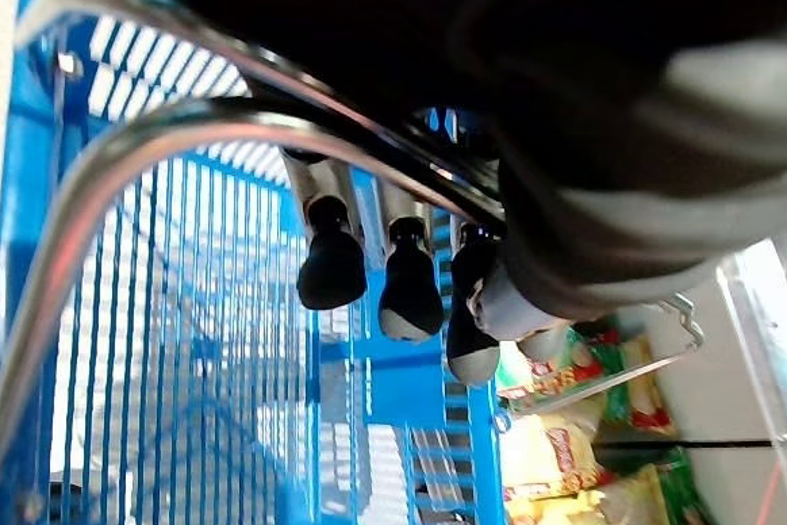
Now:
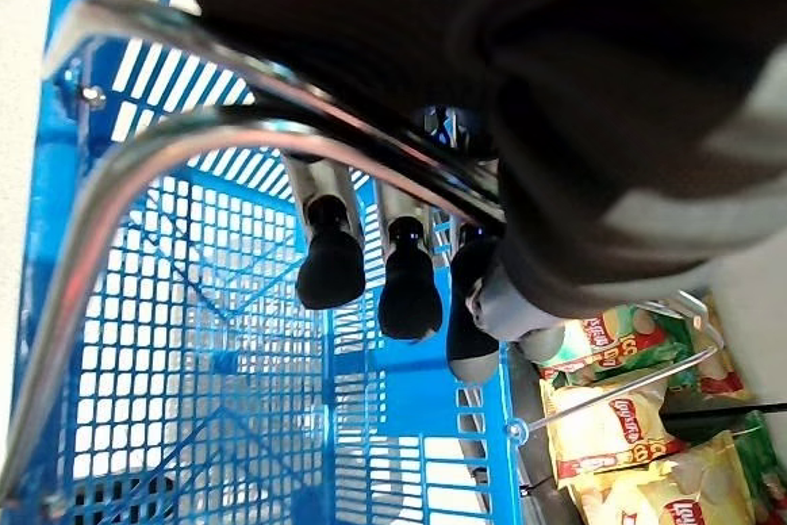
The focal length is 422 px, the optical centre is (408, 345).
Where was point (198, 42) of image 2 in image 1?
on the gripper
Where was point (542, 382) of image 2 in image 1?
hidden
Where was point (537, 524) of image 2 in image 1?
out of view
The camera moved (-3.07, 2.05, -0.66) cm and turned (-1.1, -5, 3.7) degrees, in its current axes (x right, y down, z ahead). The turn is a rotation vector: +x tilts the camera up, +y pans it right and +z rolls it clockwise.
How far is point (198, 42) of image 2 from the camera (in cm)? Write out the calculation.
In image 1: it moves with the camera, so can't triangulate
Estimated depth ≈ 6.6 cm
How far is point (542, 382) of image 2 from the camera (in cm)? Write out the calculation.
In image 1: hidden, so can't triangulate
Estimated depth ≈ 77.1 cm
